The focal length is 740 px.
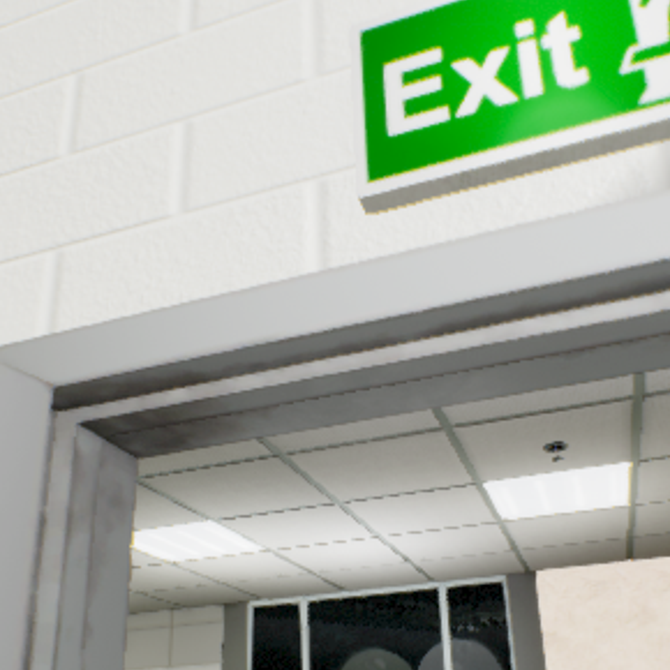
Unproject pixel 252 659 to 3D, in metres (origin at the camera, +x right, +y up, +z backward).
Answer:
(-0.93, -3.68, -7.88)

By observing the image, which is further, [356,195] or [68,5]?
[68,5]

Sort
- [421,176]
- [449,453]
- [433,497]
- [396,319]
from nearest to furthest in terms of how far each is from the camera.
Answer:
1. [396,319]
2. [421,176]
3. [449,453]
4. [433,497]

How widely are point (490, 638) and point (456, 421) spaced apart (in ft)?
13.8

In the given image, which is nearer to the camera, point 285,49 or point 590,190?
point 590,190

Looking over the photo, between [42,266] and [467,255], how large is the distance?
631mm

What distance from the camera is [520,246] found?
0.82 m

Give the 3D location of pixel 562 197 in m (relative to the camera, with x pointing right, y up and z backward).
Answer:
(0.26, 0.15, -0.87)

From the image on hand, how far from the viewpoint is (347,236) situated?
951 millimetres

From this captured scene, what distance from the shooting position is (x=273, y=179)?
1.04 meters

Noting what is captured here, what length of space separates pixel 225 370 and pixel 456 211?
1.10ft

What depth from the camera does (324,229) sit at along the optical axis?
0.97m

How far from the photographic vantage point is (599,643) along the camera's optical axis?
263 inches

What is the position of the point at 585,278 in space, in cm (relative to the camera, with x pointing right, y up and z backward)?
(26, 5, -78)

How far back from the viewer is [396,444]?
13.9 ft

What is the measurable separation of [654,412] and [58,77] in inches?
137

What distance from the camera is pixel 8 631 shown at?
757 millimetres

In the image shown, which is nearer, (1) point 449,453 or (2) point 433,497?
(1) point 449,453

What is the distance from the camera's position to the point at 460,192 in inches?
36.3

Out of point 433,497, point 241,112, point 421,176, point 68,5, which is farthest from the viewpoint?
point 433,497

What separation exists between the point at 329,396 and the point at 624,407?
3.32 metres

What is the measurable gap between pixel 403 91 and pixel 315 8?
0.27 m

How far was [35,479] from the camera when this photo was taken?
86cm
